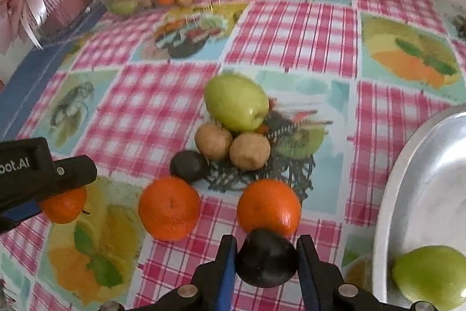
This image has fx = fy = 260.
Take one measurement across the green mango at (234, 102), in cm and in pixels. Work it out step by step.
True span ≈ 3.8 cm
Edge pixels: (219, 123), (253, 80)
Span in pixels = √((253 − 219)² + (123 − 80)²) = 55 px
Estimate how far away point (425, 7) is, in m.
0.25
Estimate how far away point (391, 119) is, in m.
0.18
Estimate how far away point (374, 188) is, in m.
0.16
